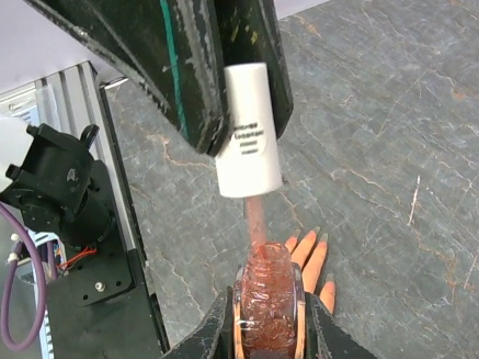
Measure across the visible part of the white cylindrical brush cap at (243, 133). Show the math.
True size: about 3.0 cm
Edge pixels: (234, 66), (252, 196)
Size in pixels = sqrt((252 - 234)^2 + (196 - 66)^2) = 131 px
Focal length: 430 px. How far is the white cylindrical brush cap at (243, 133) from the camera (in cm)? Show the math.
Distance = focal length * true size / size in pixels = 430 * 3.0 / 131 = 9.8 cm
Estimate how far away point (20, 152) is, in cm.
38.0
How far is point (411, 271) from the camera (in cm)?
45.2
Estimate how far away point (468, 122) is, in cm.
52.5
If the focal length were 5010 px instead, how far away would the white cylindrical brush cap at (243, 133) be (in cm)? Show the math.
Distance = focal length * true size / size in pixels = 5010 * 3.0 / 131 = 114.7 cm
